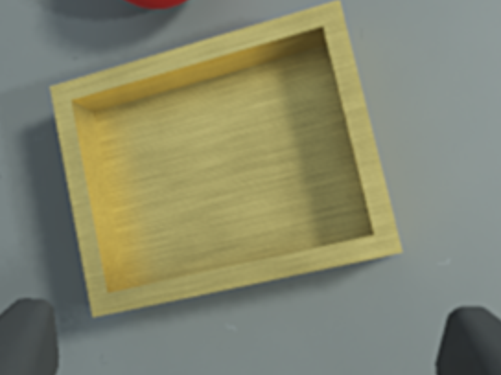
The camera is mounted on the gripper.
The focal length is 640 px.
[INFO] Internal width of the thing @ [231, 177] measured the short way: 6 cm
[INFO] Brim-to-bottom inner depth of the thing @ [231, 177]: 2 cm
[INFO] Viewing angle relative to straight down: 12 degrees
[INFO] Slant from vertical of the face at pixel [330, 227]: 90 degrees
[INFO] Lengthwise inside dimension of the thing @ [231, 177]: 8 cm
